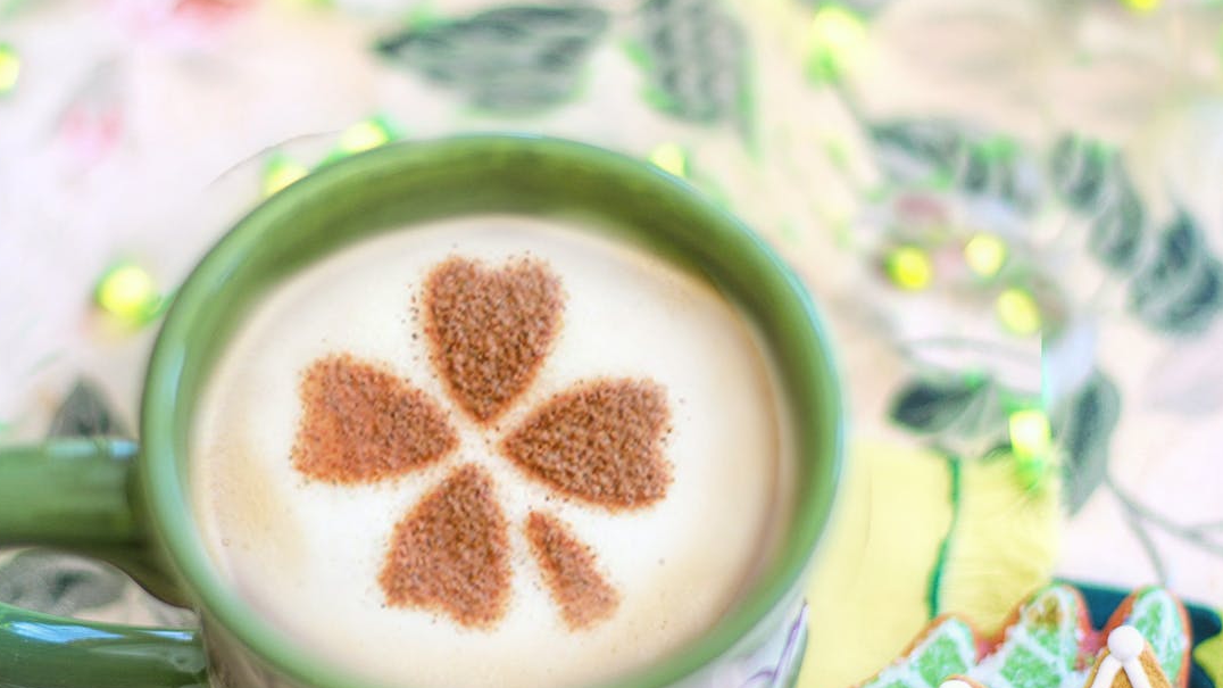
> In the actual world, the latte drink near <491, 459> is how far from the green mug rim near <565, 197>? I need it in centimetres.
3.8 cm.
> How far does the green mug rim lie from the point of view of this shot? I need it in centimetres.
34.7 cm.
